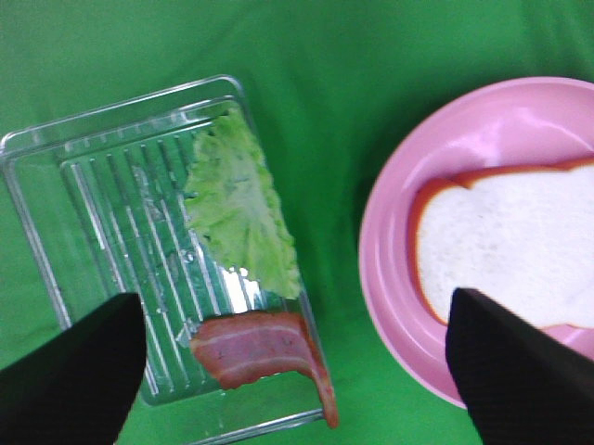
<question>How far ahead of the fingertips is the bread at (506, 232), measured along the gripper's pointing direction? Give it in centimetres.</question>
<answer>15.0 centimetres.</answer>
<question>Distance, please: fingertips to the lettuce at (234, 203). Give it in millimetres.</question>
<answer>180 millimetres.</answer>
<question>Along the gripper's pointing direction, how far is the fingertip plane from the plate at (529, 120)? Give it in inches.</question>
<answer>7.2 inches.</answer>
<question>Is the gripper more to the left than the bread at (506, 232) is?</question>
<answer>Yes.</answer>
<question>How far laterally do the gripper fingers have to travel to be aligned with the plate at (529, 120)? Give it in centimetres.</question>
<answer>Right: 14.8 centimetres.</answer>
